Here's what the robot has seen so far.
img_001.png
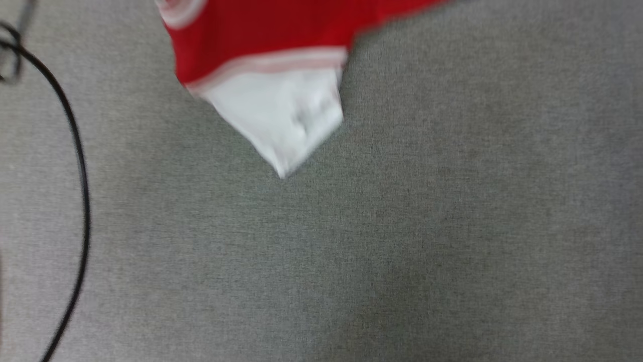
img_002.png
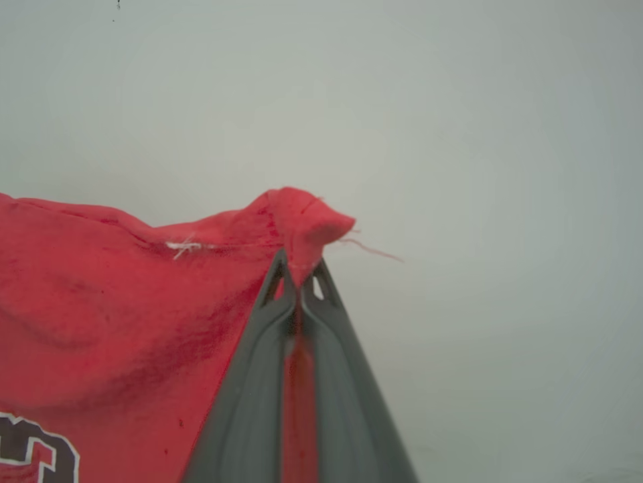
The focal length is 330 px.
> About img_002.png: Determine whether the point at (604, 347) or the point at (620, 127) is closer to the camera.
point at (620, 127)
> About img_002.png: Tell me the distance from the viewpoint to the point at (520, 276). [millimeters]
328
